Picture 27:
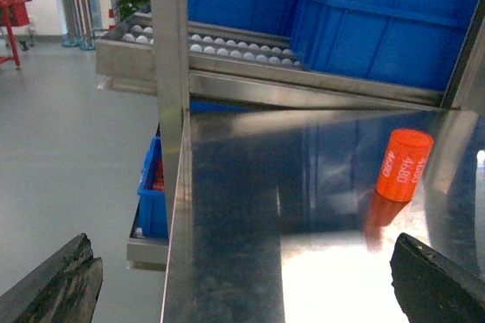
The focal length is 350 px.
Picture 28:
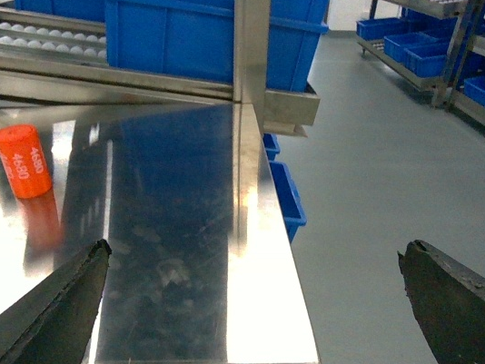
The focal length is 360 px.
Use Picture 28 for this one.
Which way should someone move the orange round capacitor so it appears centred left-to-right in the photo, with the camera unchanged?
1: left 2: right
2
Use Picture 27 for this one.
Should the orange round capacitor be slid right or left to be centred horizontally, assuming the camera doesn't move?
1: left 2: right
1
